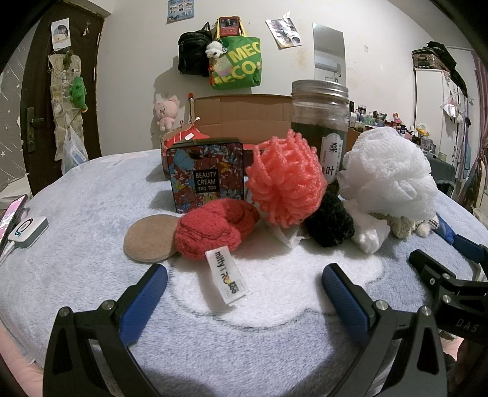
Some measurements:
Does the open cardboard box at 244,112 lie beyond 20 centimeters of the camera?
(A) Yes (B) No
A

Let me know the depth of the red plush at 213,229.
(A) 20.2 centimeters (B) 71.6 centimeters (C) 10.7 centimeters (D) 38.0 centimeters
C

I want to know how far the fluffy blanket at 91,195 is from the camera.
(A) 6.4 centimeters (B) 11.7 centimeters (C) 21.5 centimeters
C

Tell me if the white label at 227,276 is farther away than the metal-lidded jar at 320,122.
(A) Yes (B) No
B

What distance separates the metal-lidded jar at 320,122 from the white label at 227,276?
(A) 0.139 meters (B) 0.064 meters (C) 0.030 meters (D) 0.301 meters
A

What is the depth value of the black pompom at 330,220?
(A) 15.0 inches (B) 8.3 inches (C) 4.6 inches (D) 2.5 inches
C

